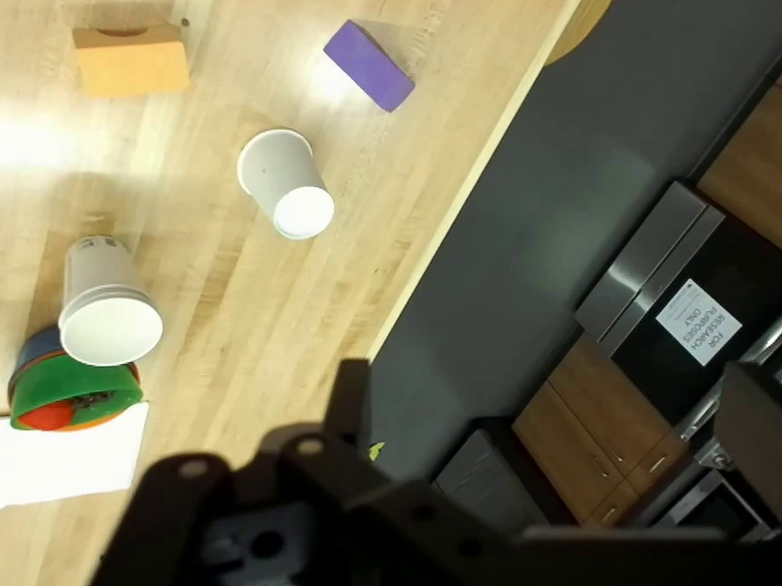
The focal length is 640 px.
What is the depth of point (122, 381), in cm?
65.0
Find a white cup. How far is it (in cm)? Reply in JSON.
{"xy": [281, 179], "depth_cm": 57.6}
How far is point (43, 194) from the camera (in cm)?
55.7
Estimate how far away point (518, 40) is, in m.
0.689
